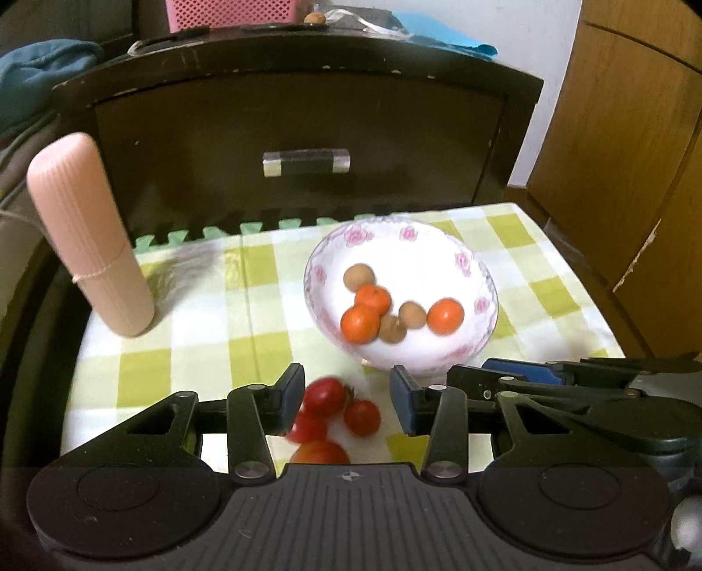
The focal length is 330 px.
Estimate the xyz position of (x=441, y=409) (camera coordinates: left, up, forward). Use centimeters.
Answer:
(-2.6, -3.2, 8.8)

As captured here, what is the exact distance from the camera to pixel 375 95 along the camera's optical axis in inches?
10.82

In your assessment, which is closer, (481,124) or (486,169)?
(481,124)

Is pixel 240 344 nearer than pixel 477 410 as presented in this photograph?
No

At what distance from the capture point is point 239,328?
27.9cm

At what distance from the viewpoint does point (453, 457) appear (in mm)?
65

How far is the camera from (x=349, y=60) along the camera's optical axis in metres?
0.242

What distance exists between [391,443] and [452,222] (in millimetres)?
274

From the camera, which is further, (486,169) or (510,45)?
(510,45)

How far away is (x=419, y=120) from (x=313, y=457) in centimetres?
32.2

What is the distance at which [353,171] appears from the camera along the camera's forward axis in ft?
1.114

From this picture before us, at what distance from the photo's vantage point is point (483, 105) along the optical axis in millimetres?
296

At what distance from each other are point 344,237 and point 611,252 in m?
0.686

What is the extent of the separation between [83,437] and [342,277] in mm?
283

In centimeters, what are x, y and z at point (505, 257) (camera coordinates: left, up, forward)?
(-18.7, 4.8, 36.2)

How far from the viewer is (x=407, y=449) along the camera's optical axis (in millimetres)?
228

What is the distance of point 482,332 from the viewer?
266 mm

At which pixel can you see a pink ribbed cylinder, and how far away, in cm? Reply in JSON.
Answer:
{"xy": [88, 237], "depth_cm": 16.5}

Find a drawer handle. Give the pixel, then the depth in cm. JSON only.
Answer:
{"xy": [306, 162], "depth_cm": 30.2}
